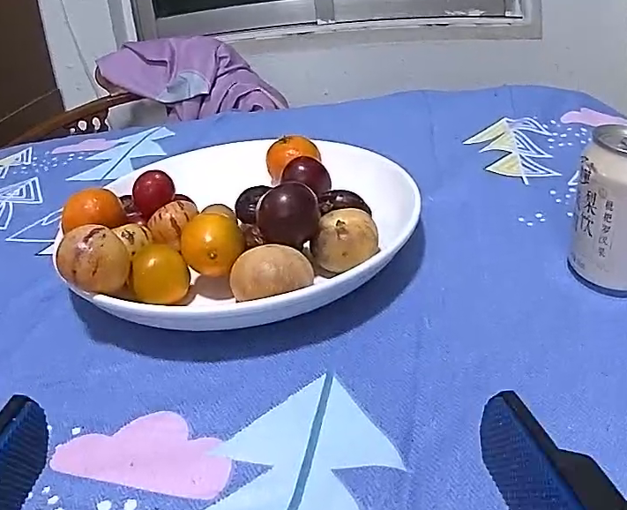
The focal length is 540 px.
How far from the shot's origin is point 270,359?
289mm

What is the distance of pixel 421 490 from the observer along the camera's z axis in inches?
8.25

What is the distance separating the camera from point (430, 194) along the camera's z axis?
0.436 metres

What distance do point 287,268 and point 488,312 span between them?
120 mm

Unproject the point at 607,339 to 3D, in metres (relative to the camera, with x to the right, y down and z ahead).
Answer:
(0.165, 0.047, 0.270)

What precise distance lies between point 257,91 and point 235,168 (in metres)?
0.633

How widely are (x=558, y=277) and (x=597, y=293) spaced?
0.029 metres

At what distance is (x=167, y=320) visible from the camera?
0.905 ft

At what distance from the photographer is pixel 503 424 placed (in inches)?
4.02

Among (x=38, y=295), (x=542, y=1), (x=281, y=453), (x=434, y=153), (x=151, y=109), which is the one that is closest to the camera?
(x=281, y=453)

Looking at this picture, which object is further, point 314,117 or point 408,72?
point 408,72

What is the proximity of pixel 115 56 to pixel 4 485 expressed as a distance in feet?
4.183

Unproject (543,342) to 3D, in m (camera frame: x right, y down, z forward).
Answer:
(0.127, 0.048, 0.277)

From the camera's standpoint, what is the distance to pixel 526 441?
0.298 feet

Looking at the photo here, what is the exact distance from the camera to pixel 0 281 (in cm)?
38.5

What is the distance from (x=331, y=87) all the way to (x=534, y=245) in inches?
46.28

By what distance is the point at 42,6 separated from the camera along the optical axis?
1334 mm

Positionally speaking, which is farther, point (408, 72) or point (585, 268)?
point (408, 72)

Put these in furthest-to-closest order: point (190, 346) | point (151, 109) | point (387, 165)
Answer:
point (151, 109)
point (387, 165)
point (190, 346)

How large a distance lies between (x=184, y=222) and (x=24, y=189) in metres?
0.315

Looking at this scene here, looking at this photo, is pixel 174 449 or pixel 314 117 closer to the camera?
pixel 174 449

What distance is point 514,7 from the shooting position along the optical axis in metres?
1.346

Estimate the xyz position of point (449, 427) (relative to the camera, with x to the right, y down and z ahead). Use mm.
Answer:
(64, 79, 237)
